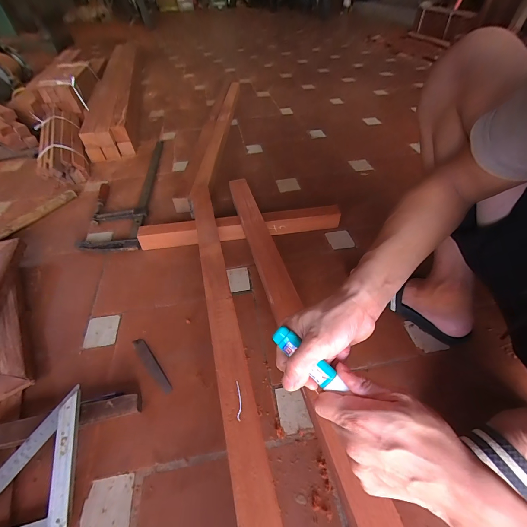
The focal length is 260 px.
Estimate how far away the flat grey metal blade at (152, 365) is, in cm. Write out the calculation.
Edge pixels: (136, 339), (169, 393)
Actual size: about 12.5 cm
Size in pixels = sqrt((169 - 136)^2 + (393 - 339)^2) = 63 px
Depth = focal length * actual size / size in pixels = 260 * 12.5 / 63 = 51.6 cm
